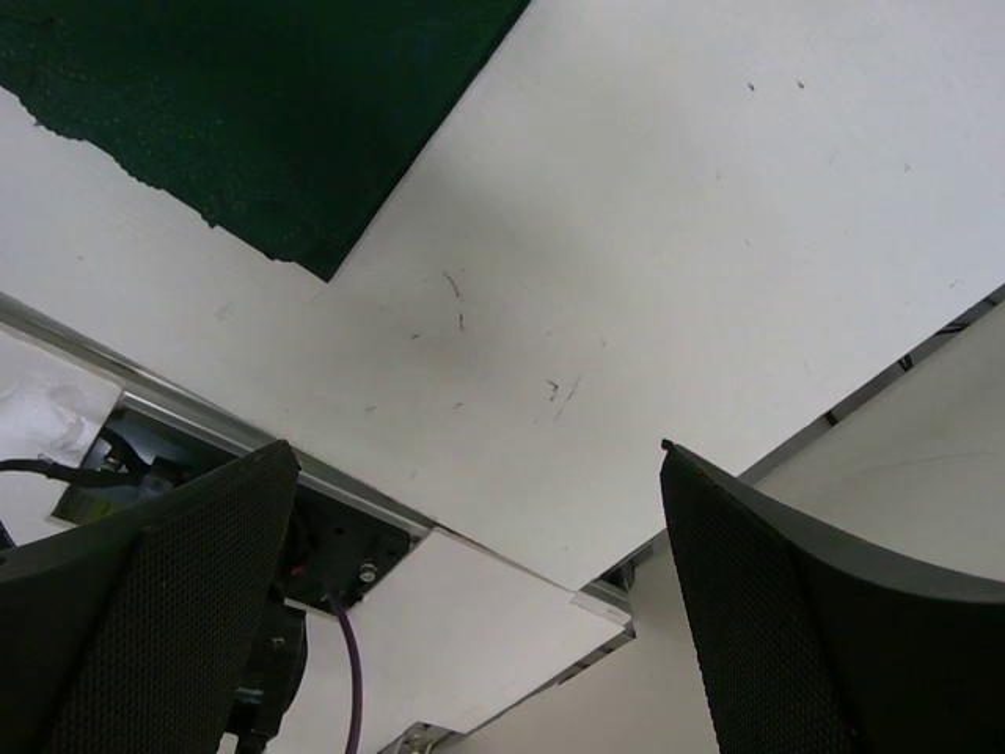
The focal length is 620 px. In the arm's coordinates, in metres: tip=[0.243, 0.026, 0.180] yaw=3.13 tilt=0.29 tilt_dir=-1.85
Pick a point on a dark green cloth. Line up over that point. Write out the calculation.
Dark green cloth: pixel (280, 117)
Spot straight below the gripper: (463, 212)
Offset right in the image ~ -0.074 m
Offset up in the image ~ 0.046 m
Image right, in the arm's axes = (cos(yaw), sin(yaw)) = (cos(3.13), sin(3.13)) = (-1.000, 0.012)
Image up, in the arm's axes = (-sin(yaw), cos(yaw)) = (-0.012, -1.000)
Move = offset right * image right + offset up * image up = -0.074 * (-1.000, 0.012) + 0.046 * (-0.012, -1.000) = (0.073, -0.047) m
New position = tip + move = (0.243, 0.026) + (0.073, -0.047) = (0.316, -0.021) m
Length of the move = sqrt(0.073**2 + (-0.047)**2) = 0.087 m
Already lined up (within 0.02 m)? 0.087 >= 0.02, so no
